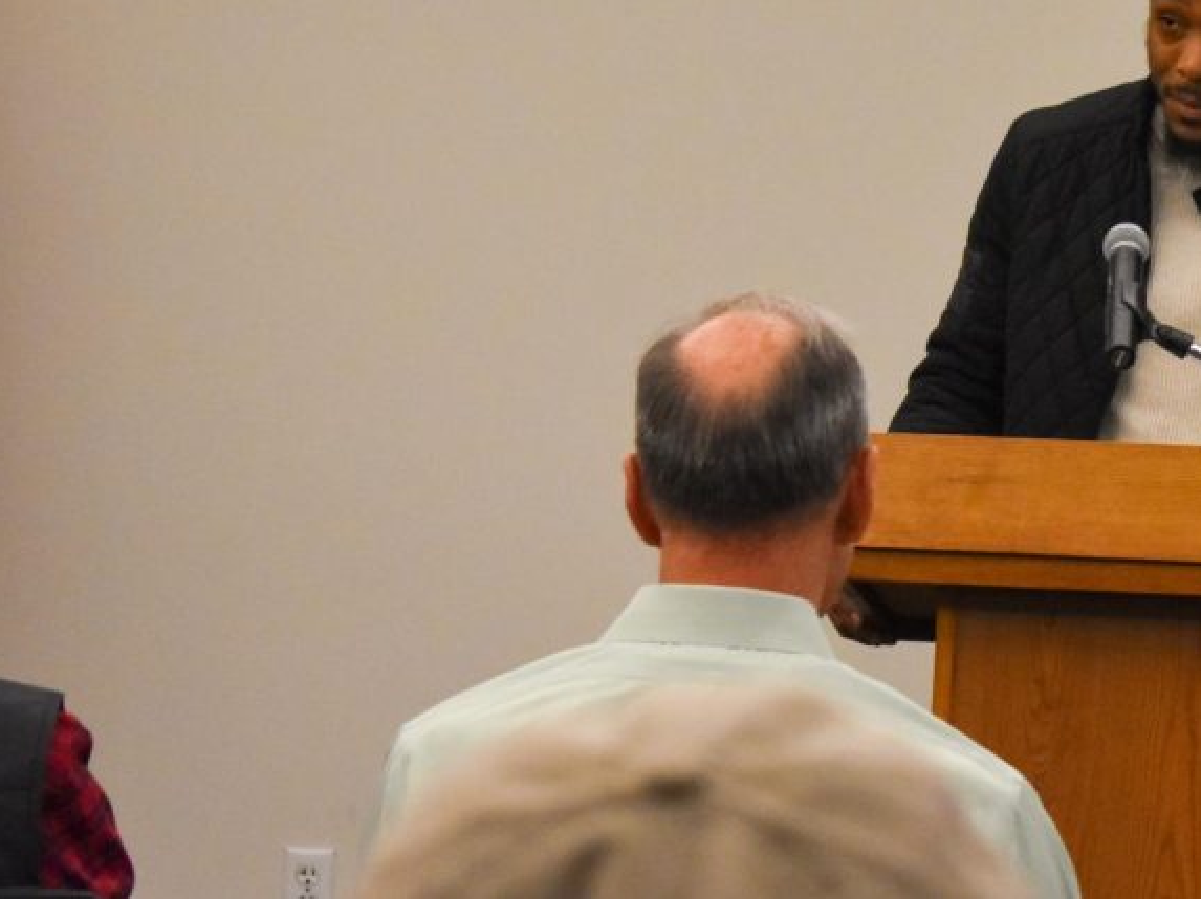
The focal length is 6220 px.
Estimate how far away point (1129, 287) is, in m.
6.898
